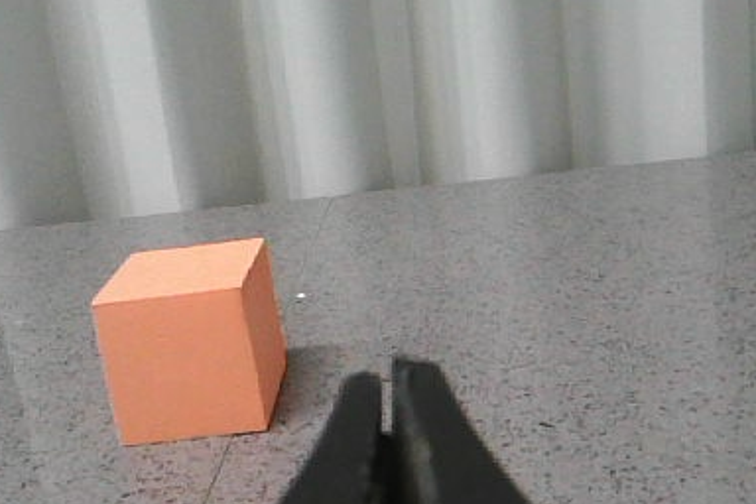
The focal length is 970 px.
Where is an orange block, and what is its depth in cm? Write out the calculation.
Location: (191, 339)
Edge pixels: (179, 248), (203, 438)
Apparent span = sqrt((203 - 179)^2 + (438 - 248)^2) = 192 px
Real span ≈ 8.3 cm
Distance from the camera = focal length * real span / apparent span = 970 * 8.3 / 192 = 41.9 cm
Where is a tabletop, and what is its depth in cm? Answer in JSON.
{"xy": [245, 483], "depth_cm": 35.4}
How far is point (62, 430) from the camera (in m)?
0.412
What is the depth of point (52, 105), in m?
0.752
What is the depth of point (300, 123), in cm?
71.9
